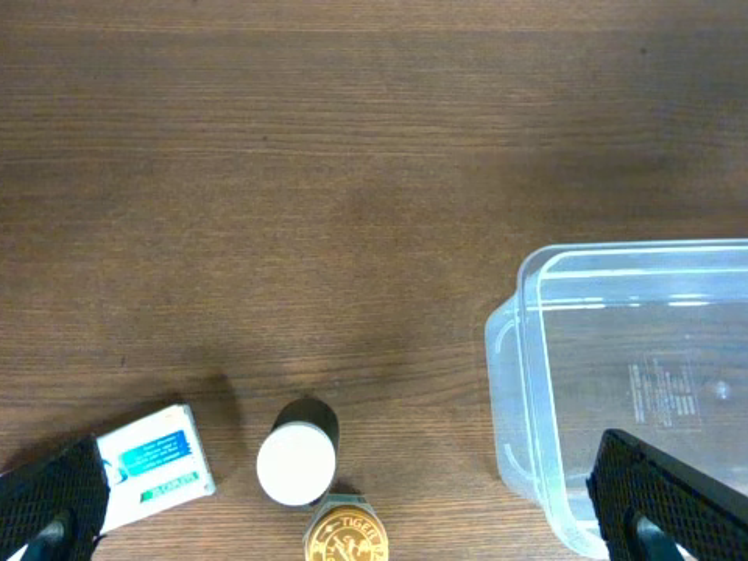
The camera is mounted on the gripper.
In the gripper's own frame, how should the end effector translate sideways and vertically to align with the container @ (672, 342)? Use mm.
Right 207 millimeters and down 106 millimeters

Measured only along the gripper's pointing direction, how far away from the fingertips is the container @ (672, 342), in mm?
205 millimeters

